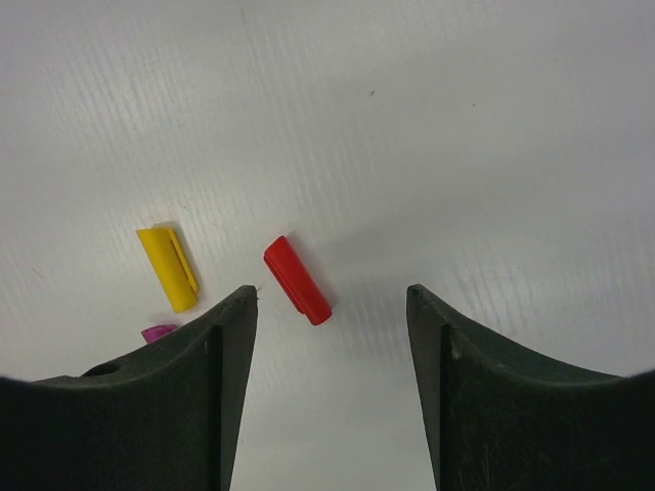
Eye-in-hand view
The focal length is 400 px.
To get the yellow cap located at 160,242 out of the picture by the shortest sideways route, do I slide it right or left? Answer: Left.
Would turning the camera right reduce the error in centring the yellow cap located at 160,242? Answer: No.
